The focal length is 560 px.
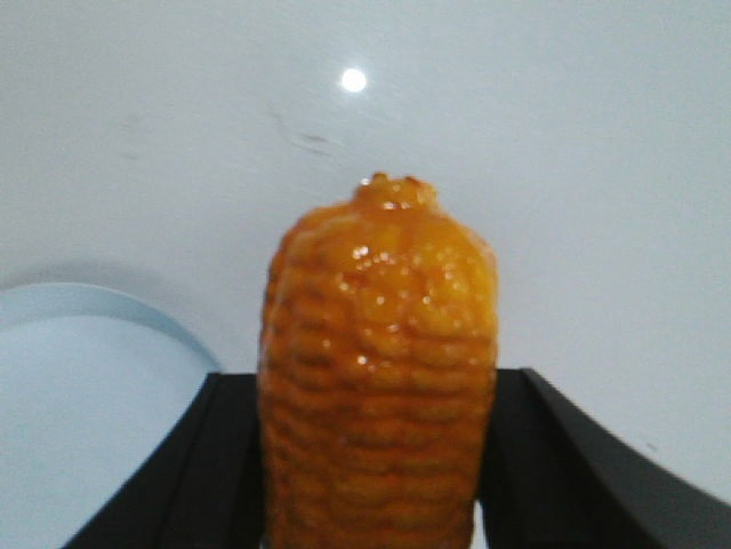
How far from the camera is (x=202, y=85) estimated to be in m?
0.284

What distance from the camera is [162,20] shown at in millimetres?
290

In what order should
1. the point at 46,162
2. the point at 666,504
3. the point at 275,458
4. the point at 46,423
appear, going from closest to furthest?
the point at 666,504
the point at 275,458
the point at 46,423
the point at 46,162

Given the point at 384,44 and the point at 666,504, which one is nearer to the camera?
the point at 666,504

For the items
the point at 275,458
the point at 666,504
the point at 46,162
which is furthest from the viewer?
the point at 46,162

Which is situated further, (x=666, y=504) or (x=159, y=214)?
(x=159, y=214)

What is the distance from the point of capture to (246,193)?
273 millimetres

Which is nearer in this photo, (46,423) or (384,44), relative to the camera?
(46,423)

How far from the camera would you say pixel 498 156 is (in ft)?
0.904

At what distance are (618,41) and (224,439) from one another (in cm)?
28.3

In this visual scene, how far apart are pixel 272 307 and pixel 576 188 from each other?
0.709 feet

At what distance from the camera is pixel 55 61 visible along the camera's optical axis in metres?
0.287

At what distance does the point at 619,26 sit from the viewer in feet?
0.941

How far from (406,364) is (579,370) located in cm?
19.8

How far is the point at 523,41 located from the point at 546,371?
163 millimetres

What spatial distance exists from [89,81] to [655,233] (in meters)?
0.286

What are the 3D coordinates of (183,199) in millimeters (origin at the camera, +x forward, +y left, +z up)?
(273, 86, 30)

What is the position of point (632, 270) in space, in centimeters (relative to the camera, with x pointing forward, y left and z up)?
(26.4, -12.6, -0.4)

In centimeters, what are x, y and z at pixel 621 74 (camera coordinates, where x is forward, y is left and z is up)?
(28.2, -12.9, 9.3)

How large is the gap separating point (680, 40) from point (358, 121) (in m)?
0.167

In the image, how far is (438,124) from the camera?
0.914ft

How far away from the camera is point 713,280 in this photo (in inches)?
10.36

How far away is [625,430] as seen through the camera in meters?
0.251
